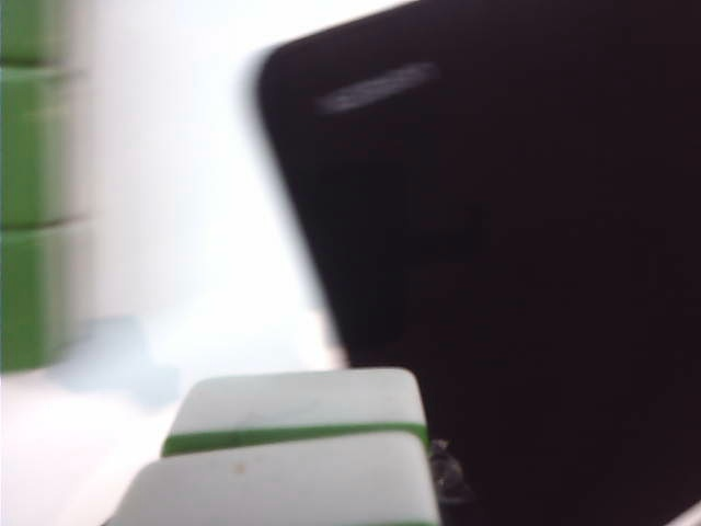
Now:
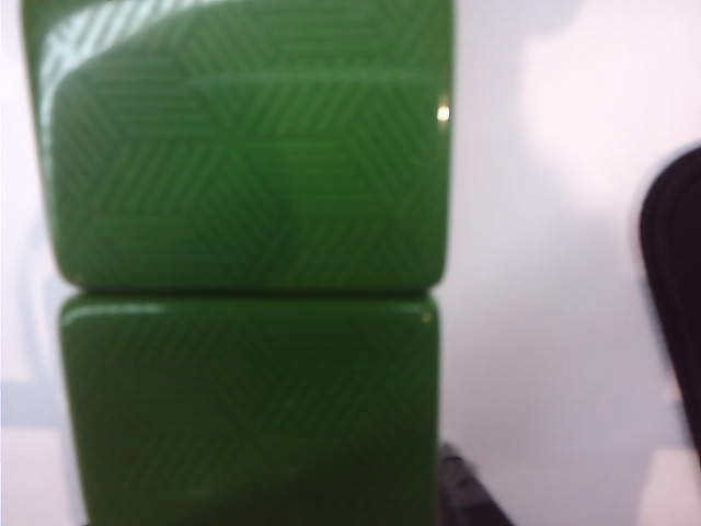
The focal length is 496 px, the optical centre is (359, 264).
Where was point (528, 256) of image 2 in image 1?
[152, 114]
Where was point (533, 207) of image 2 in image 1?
[150, 81]
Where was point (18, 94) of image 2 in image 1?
out of view
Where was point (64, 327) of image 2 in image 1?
out of view
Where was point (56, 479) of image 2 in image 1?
out of view
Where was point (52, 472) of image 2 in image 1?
out of view
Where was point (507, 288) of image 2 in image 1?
[141, 136]
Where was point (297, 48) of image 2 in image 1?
out of view
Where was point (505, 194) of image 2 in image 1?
[129, 71]
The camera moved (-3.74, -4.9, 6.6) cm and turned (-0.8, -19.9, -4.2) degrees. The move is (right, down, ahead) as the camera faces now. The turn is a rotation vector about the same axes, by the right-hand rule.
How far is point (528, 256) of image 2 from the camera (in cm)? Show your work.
Same point in image 1: (152, 114)
Lens distortion: small
Corrected for the turn = (152, 114) rotated by (0.8, 19.9, 4.2) degrees = (345, 110)
Disparity in x = 345 − 528 = -183 px
Pixels from centre = 345 − 359 = -14 px
Depth = (focal length × move right − pixels from centre × move ahead) / disparity = (496 × (-3.74) − (-14) × 6.6) / (-183) = (-1855.04 − (-92.4)) / (-183) = -1762.64 / (-183) = 9.6 cm
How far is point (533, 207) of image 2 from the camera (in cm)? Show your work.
Same point in image 1: (150, 81)
Lens distortion: small
Corrected for the turn = (150, 81) rotated by (0.8, 19.9, 4.2) degrees = (346, 79)
Disparity in x = 346 − 533 = -187 px
Pixels from centre = 346 − 359 = -13 px
Depth = (focal length × move right − pixels from centre × move ahead) / disparity = (496 × (-3.74) − (-13) × 6.6) / (-187) = (-1855.04 − (-85.8)) / (-187) = -1769.24 / (-187) = 9.5 cm
